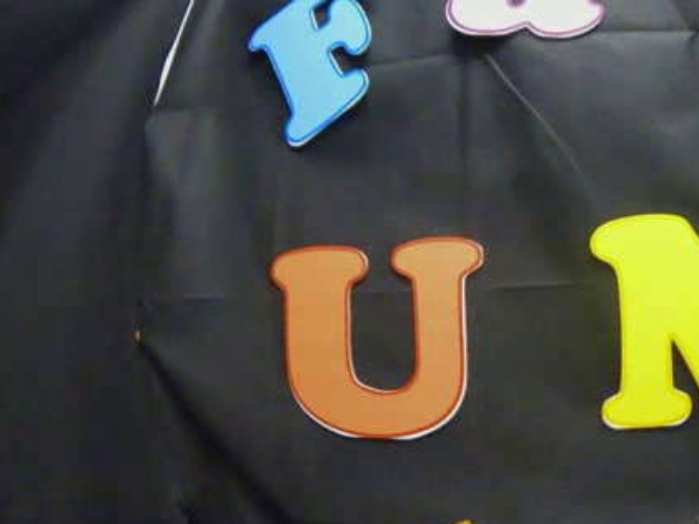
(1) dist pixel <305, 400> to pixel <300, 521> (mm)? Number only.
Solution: 221
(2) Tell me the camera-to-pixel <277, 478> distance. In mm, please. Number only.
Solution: 718
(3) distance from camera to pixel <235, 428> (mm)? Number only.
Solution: 743
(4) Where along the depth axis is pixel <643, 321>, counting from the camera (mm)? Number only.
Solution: 502
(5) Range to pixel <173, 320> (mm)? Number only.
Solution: 792
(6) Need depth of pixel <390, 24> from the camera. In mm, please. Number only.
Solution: 709
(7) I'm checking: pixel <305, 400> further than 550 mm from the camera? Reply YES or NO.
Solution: YES
